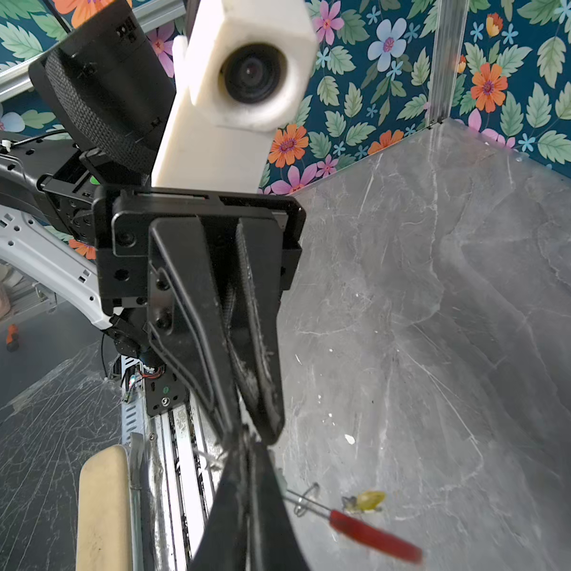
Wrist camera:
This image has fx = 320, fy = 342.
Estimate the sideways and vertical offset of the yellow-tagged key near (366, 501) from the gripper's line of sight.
Right by 14.0 centimetres, then down by 29.6 centimetres.
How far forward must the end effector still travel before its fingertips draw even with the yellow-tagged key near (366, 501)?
15.7 centimetres.
